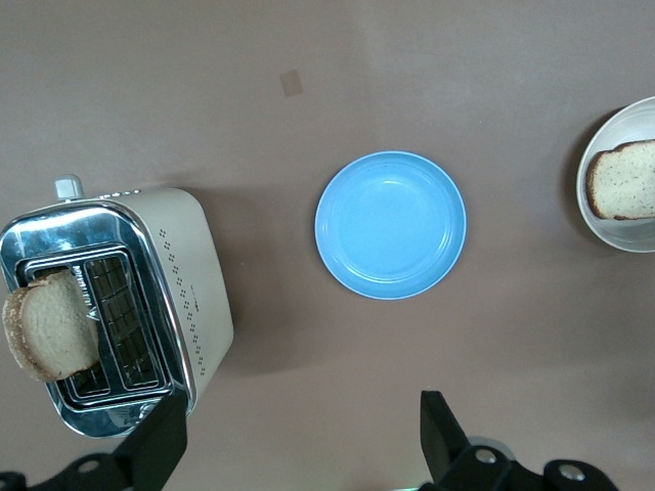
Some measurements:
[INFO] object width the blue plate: 7.8 inches
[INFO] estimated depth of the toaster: 14.7 inches
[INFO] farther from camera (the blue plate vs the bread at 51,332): The blue plate
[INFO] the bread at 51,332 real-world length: 3.7 inches
